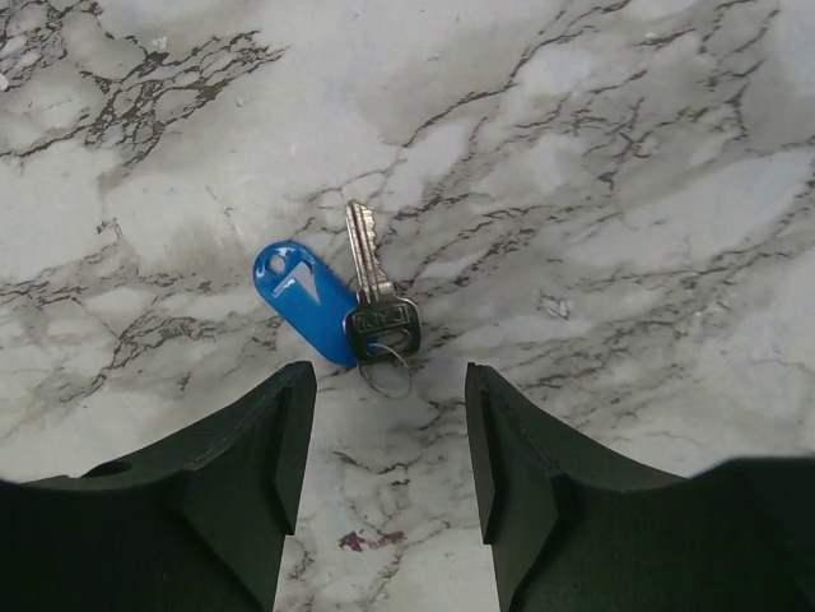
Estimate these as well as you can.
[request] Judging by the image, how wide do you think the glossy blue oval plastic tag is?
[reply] 2.2 centimeters
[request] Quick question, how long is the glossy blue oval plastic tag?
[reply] 3.7 centimeters
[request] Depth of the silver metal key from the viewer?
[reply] 16.3 centimeters
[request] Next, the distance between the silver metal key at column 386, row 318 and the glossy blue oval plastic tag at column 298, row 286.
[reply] 3.0 centimeters
